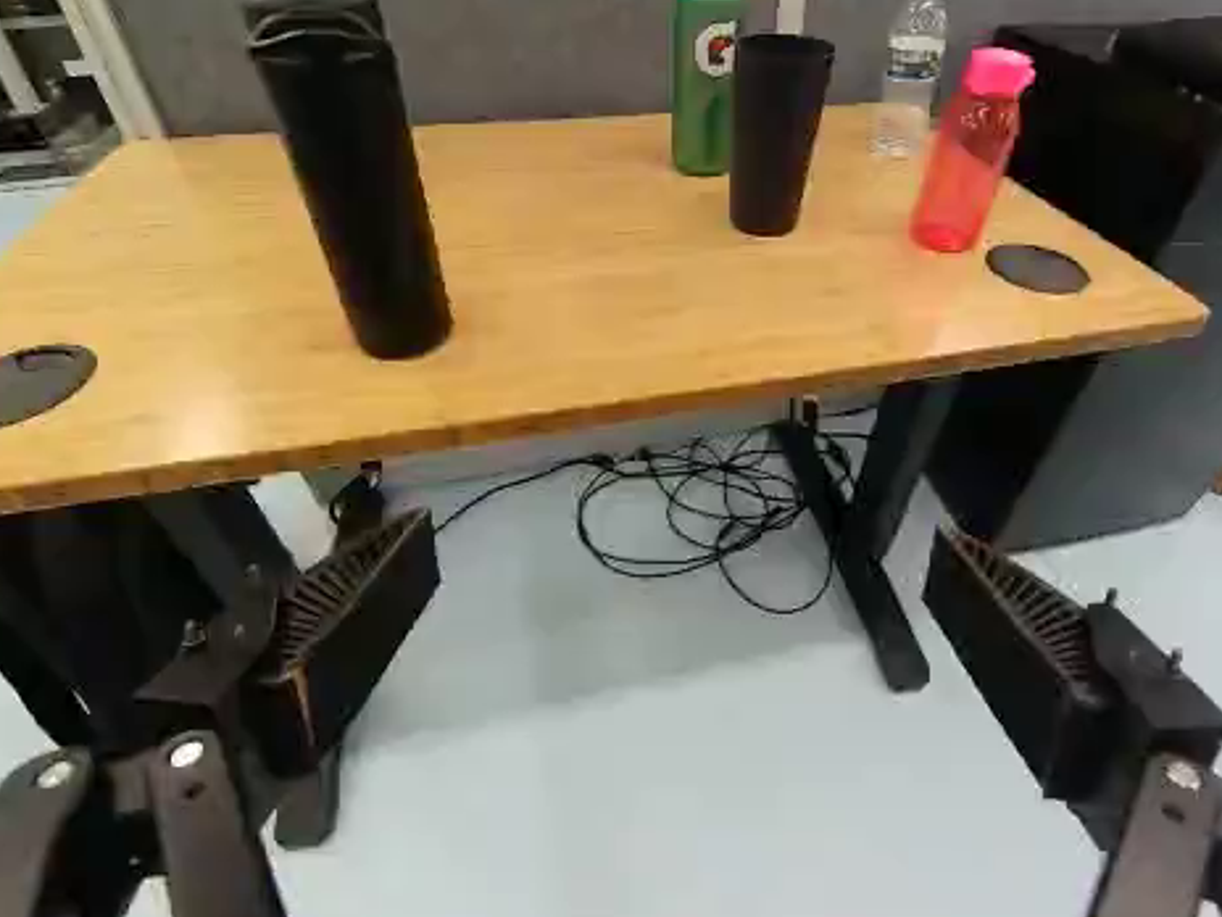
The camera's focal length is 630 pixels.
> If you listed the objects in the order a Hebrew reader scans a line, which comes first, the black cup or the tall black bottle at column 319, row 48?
The black cup.
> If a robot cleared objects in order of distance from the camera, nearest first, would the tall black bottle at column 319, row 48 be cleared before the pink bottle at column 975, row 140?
Yes.
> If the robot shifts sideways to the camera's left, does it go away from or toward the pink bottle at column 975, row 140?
Away from.
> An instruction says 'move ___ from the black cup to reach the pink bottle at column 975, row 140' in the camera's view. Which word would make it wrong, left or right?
Left.
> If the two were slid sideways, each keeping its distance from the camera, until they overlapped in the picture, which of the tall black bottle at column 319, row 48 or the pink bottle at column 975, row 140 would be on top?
The tall black bottle.
